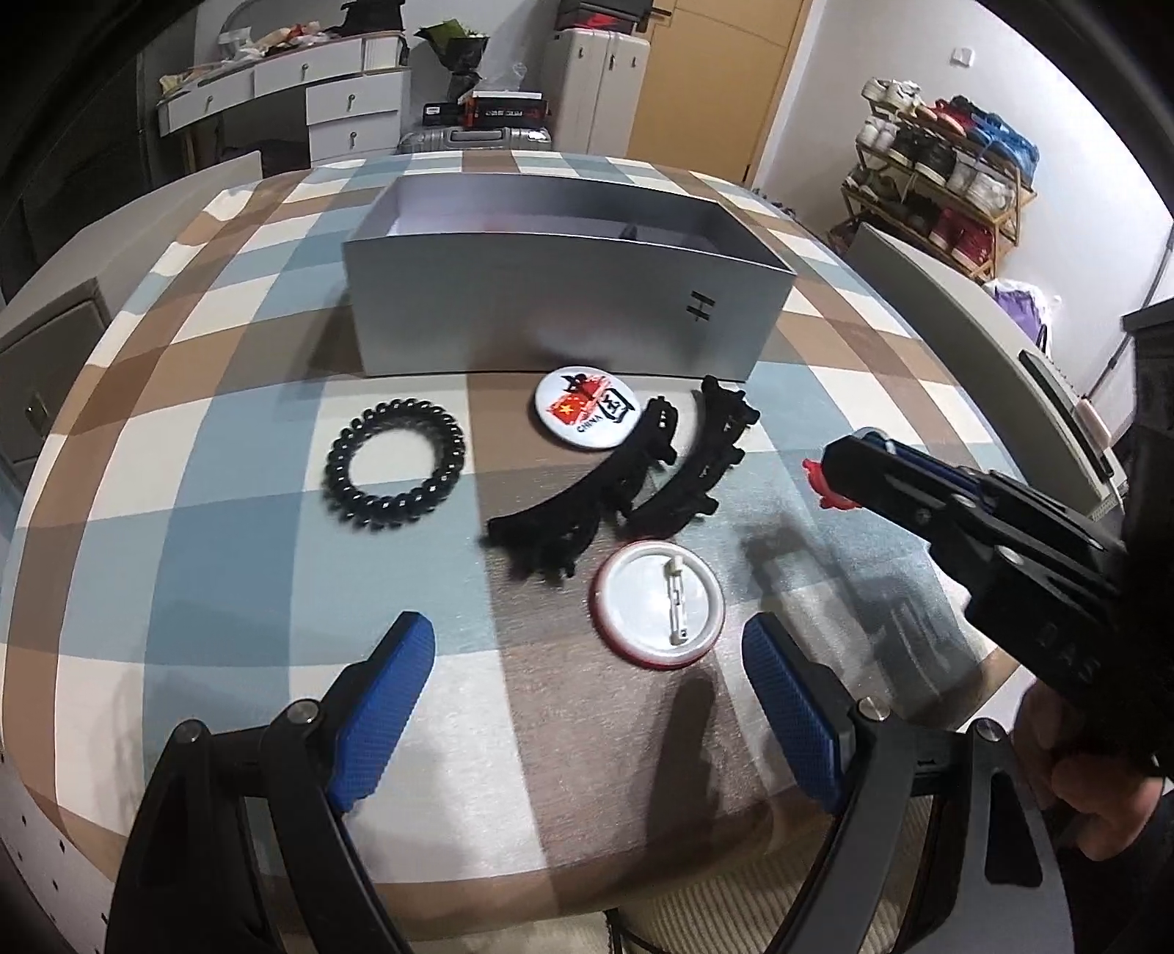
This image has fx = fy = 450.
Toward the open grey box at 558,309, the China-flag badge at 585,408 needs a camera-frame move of 0.01m to the left, 0.04m up and 0.01m back.
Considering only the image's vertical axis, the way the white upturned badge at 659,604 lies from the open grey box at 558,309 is down.
